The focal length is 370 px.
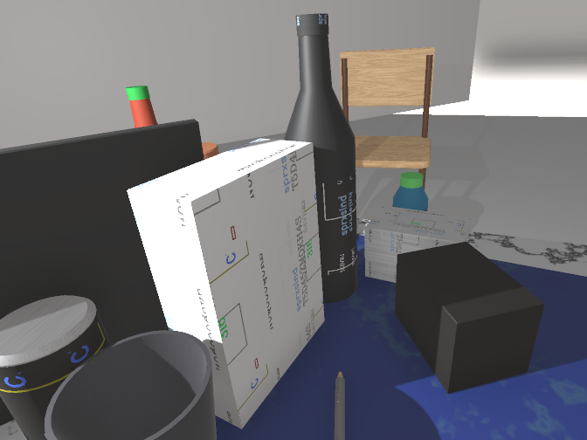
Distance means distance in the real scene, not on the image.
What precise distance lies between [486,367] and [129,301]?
318mm

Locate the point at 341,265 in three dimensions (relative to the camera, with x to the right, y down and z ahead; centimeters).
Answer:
(5.6, 5.2, 42.0)

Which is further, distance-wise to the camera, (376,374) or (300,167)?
(376,374)

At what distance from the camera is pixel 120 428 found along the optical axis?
0.879 feet

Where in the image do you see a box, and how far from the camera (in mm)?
[466,315], 284 mm

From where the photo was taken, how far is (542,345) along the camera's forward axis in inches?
13.61

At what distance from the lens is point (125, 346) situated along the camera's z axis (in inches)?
10.35

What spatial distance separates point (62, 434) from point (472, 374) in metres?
0.293

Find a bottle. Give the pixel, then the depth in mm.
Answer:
(330, 158), 364 mm

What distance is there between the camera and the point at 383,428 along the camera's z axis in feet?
0.957

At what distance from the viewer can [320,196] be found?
38.1 centimetres

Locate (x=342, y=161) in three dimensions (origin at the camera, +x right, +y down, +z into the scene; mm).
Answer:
(51, -58, 371)

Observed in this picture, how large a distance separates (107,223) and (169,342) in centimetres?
10.9

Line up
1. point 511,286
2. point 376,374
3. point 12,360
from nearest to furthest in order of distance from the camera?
point 12,360 < point 511,286 < point 376,374

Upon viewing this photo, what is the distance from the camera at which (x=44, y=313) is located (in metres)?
0.270

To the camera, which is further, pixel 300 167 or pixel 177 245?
pixel 300 167

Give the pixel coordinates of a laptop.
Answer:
(40, 249)

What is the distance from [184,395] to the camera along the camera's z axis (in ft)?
0.919

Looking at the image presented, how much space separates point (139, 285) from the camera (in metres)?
0.346

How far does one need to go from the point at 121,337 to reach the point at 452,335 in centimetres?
29.4
